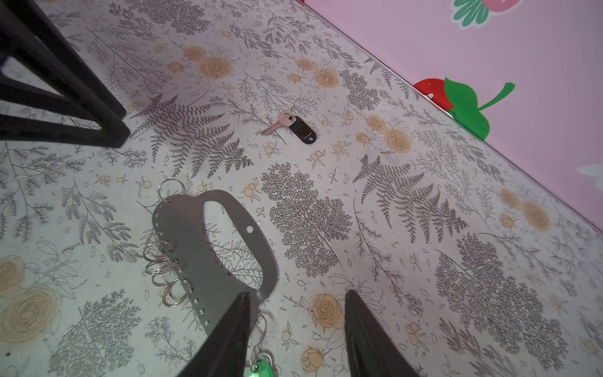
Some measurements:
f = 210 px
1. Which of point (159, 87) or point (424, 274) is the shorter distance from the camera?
point (424, 274)
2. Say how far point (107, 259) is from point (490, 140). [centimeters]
55.9
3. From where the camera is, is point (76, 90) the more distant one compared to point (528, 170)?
No
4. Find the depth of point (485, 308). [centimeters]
23.5
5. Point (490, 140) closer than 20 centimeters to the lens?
No
